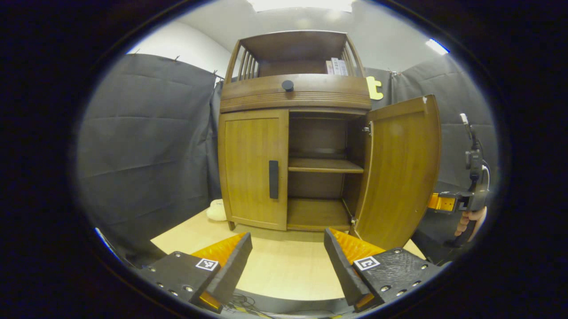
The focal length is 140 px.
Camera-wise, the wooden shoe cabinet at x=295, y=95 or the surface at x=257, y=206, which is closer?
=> the wooden shoe cabinet at x=295, y=95
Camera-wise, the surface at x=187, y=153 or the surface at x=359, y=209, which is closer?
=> the surface at x=359, y=209
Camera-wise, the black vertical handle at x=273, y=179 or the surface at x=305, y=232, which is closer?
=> the black vertical handle at x=273, y=179
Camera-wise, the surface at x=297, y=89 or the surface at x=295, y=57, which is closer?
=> the surface at x=297, y=89
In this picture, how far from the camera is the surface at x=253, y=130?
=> 0.547 m
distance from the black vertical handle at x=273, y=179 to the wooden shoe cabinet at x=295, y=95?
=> 0.378 m
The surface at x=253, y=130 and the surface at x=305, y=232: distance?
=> 0.660 m
